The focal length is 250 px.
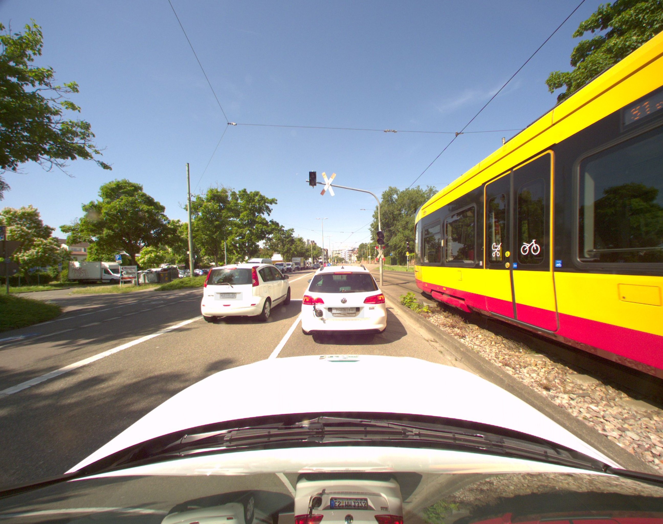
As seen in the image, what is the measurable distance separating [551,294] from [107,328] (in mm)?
9510

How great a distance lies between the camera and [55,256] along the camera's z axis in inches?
1296

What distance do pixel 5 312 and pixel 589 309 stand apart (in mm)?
14445

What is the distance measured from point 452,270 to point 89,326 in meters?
9.82

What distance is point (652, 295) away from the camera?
2.15 m

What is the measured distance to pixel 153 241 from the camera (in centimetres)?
2662

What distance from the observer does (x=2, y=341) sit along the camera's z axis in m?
5.94

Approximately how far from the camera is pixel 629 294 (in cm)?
234

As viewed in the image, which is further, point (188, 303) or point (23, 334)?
point (188, 303)

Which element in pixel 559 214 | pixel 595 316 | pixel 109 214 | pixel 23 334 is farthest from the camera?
pixel 109 214

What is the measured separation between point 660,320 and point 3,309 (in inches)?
594

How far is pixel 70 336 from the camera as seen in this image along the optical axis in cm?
582

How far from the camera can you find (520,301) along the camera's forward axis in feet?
12.4

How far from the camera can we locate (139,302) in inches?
481

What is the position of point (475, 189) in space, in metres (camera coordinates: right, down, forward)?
(2.81, -1.40, 5.00)

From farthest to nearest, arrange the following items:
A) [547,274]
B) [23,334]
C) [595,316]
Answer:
[23,334] → [547,274] → [595,316]

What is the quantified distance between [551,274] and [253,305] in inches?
223

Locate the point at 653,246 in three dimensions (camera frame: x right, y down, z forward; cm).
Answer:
(272, -12, 213)

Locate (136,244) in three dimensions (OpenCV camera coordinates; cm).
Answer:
(-1990, -153, 2468)

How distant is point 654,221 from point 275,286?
23.3 ft

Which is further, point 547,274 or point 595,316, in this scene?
point 547,274

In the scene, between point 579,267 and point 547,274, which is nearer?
point 579,267

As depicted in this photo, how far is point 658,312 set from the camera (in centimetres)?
213
